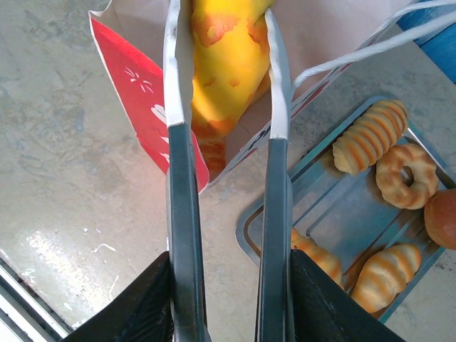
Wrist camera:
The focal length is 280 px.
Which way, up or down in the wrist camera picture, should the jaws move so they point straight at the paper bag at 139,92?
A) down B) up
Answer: B
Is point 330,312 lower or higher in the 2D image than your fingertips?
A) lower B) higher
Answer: A
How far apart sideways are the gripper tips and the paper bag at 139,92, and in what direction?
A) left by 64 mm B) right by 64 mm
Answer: A
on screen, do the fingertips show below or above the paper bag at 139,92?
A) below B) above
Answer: A
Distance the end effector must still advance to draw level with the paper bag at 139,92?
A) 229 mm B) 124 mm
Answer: B
